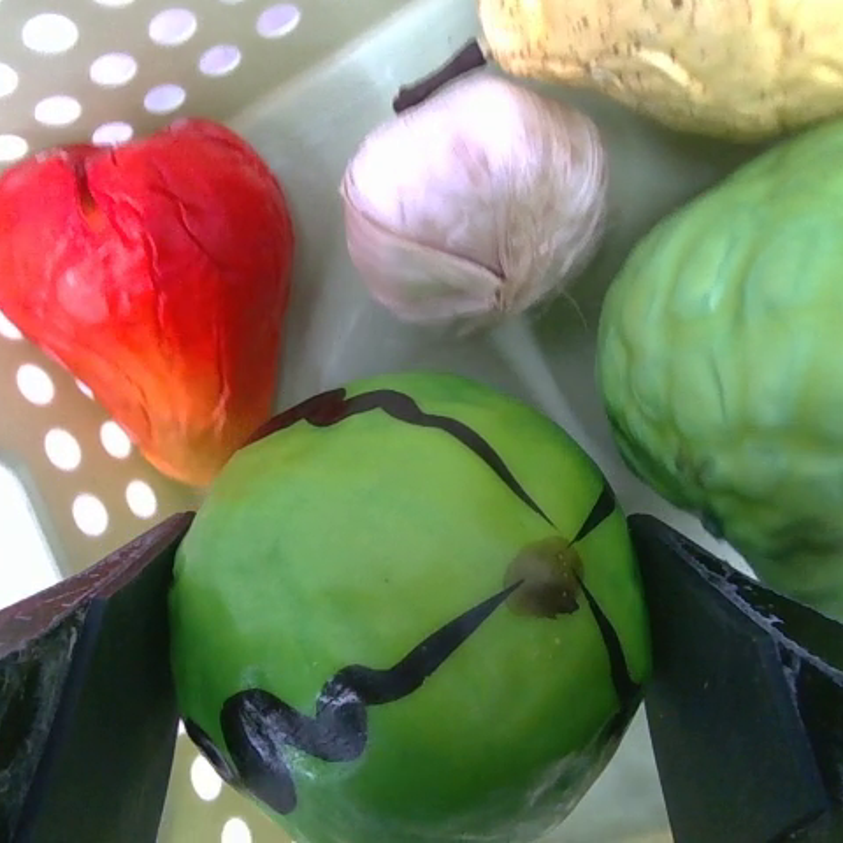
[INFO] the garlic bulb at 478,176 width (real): 4.7 centimeters
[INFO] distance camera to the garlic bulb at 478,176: 12.1 centimeters
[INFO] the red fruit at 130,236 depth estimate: 12.6 centimeters
